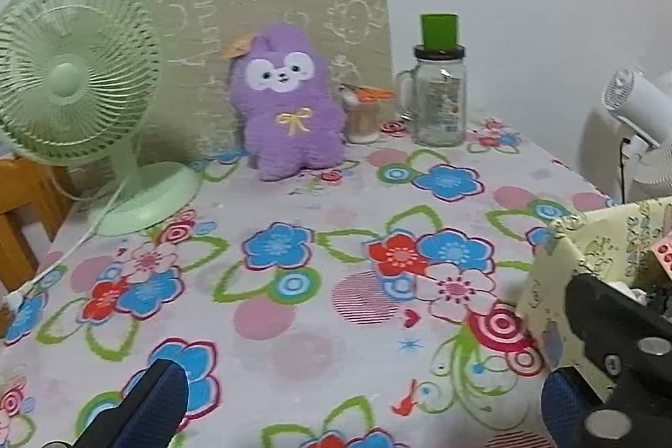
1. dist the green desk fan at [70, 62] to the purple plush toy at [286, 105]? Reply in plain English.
0.276 m or so.
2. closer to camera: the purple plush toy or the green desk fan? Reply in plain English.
The green desk fan is nearer the lens.
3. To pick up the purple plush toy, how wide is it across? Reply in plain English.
0.123 m, roughly.
